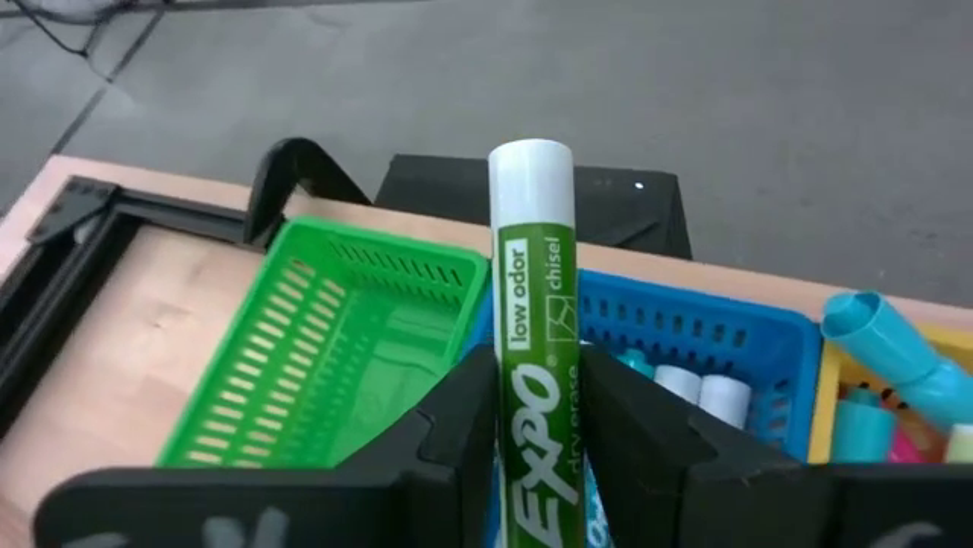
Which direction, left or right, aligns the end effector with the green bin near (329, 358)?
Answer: left
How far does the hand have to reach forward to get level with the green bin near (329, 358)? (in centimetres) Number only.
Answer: 13.8
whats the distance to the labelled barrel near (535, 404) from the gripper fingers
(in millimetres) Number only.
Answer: 20
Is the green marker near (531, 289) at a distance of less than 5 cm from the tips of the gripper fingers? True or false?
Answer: true
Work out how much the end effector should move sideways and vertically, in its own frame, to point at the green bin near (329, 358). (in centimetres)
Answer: 9.7 to the left, then 7.9 down
